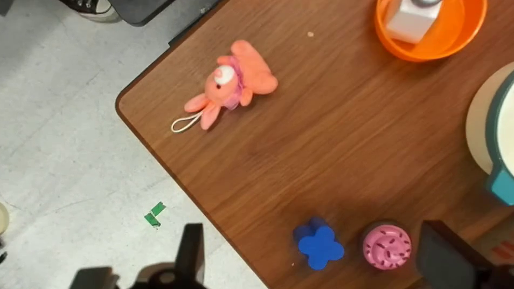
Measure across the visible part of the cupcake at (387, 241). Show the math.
Actual size ≈ 4.2 cm
Opposite edges: (387, 224), (387, 270)
Size in pixels = 270 - 224 = 46 px
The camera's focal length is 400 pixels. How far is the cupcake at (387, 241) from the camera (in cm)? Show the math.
Depth = focal length · actual size / size in pixels = 400 · 4.2 / 46 = 36.5 cm
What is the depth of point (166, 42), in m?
1.060
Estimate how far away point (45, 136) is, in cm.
111.0
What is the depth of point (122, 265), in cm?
118.0
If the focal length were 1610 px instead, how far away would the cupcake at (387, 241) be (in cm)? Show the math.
Depth = focal length · actual size / size in pixels = 1610 · 4.2 / 46 = 147.0 cm
